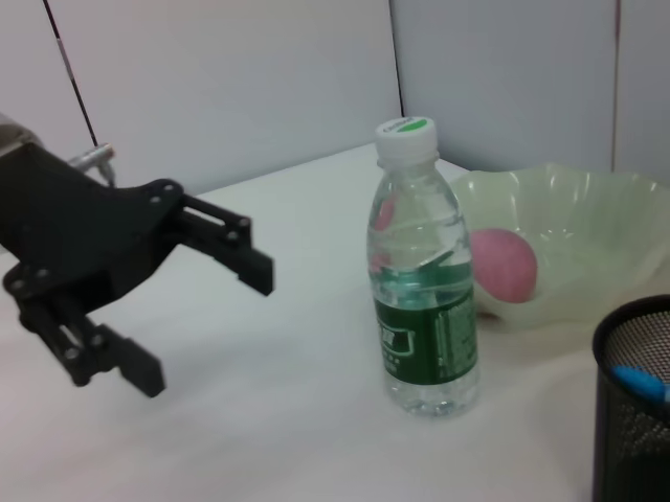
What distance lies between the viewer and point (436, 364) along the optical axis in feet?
1.201

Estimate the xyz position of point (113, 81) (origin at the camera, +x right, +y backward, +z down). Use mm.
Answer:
(-261, -731, -196)

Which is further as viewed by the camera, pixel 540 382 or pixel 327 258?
pixel 327 258

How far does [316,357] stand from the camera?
465 millimetres

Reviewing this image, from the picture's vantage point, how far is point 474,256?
17.69 inches

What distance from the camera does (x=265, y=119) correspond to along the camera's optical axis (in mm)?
815

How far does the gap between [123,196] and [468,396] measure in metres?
0.232

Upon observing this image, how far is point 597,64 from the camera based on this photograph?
53.4cm

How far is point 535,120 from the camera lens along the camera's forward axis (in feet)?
2.077

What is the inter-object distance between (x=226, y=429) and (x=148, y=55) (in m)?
0.492

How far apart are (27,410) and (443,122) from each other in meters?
0.563

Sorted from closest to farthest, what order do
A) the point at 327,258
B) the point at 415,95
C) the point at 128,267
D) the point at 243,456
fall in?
the point at 128,267
the point at 243,456
the point at 327,258
the point at 415,95

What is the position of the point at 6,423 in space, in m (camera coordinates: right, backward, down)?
(-0.237, -0.453, 0.121)

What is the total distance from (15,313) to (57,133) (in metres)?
0.234

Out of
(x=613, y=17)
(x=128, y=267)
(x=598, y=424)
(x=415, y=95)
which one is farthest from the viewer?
(x=415, y=95)

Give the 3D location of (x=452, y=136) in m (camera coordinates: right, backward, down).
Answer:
(0.138, -0.790, -0.145)

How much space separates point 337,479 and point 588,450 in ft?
0.457

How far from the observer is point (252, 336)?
0.503 meters

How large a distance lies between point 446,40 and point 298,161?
25.0cm

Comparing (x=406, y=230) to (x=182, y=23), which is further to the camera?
(x=182, y=23)

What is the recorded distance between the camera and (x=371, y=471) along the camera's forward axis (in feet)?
1.184

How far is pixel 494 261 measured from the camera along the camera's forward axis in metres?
0.444

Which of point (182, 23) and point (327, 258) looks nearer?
point (327, 258)
